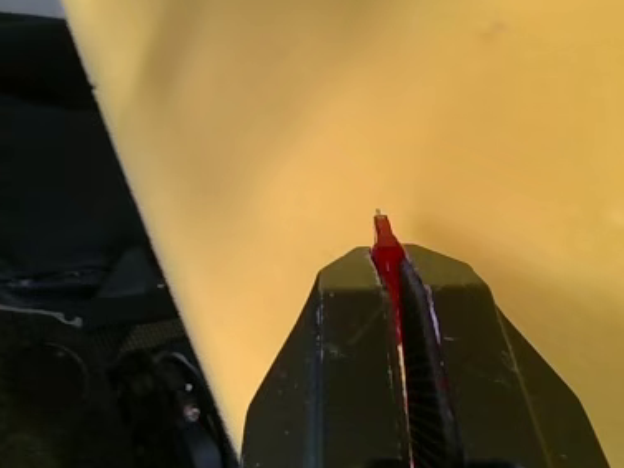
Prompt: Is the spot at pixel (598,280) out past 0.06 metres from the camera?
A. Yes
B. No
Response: A

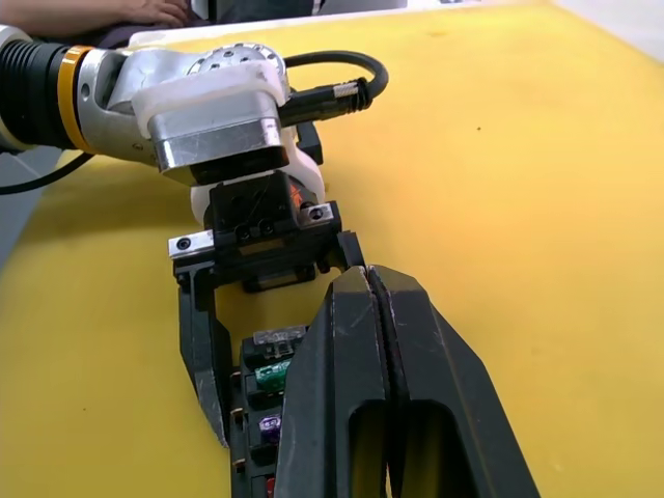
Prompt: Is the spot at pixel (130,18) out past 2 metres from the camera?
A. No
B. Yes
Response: A

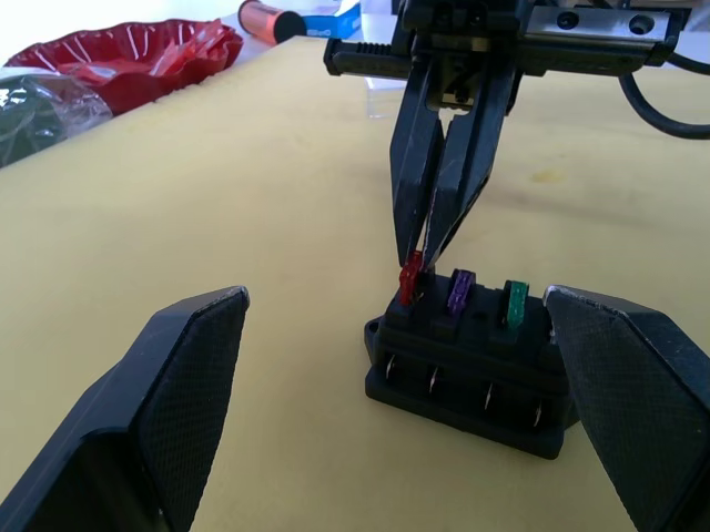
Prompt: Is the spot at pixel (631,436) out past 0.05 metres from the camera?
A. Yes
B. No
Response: A

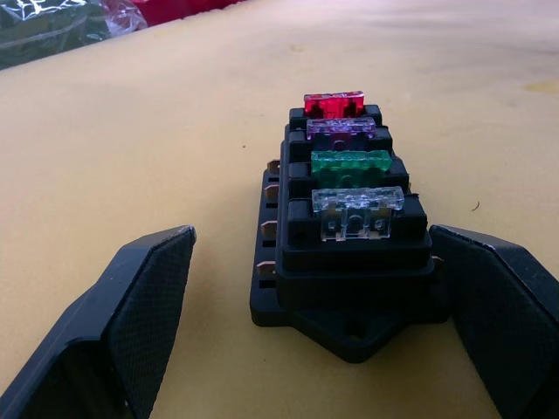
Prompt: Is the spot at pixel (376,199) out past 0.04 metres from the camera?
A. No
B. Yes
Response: B

